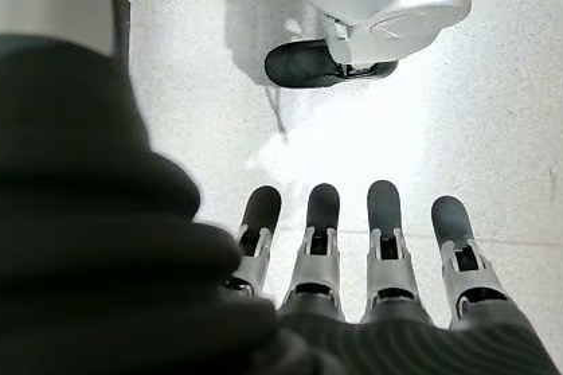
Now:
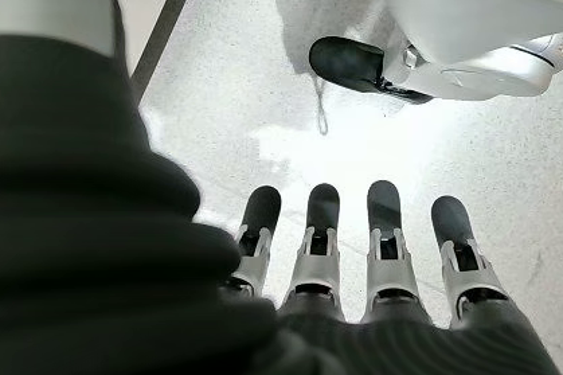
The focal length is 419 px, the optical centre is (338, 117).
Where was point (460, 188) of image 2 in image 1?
[454, 139]
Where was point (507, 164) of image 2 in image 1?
[489, 99]
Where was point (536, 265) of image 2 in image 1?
[552, 180]
